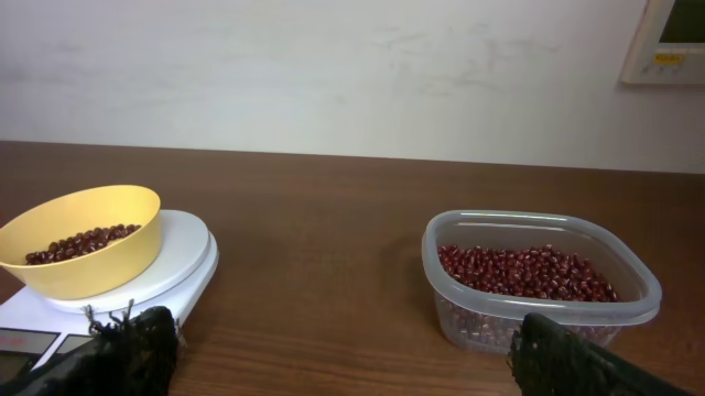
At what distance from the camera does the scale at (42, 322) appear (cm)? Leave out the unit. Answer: 27.8
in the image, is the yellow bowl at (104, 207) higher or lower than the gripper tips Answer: higher
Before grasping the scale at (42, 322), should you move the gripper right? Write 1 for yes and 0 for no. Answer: 0
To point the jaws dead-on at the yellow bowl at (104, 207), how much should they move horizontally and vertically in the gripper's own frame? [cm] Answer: left 24.1 and down 8.1
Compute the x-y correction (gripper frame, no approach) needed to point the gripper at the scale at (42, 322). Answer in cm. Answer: left 24.2 and down 13.4
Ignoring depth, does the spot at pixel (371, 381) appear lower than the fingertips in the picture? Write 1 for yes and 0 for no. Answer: 1
